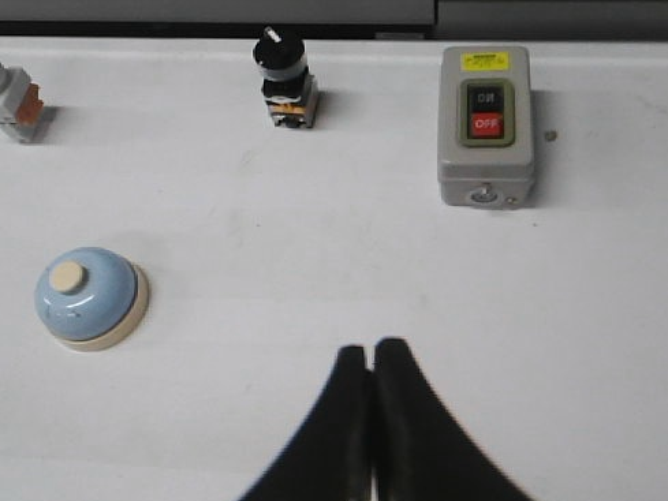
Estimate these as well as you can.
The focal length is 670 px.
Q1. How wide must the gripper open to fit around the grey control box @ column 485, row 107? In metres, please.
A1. 0.056 metres

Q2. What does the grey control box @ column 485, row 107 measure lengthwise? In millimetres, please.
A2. 106 millimetres

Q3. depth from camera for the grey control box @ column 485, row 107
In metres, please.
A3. 0.418 metres

